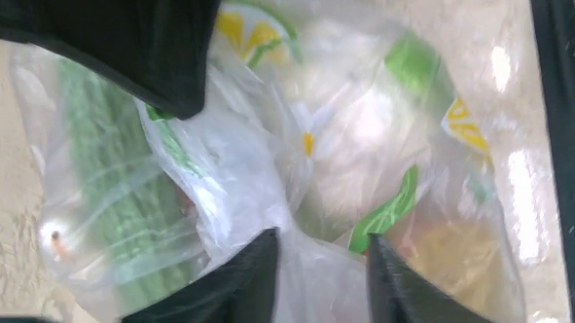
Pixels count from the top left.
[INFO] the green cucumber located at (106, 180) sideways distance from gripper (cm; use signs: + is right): -11.2
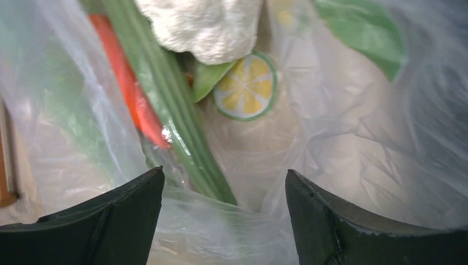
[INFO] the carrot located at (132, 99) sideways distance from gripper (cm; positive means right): -8.3
